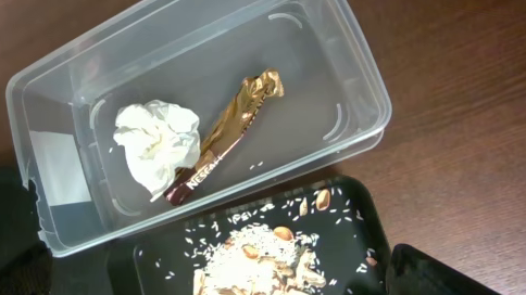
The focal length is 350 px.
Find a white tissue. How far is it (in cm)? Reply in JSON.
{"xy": [157, 133], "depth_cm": 35.4}
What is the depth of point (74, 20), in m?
0.467
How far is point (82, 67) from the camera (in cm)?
37.2
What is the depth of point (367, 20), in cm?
35.8
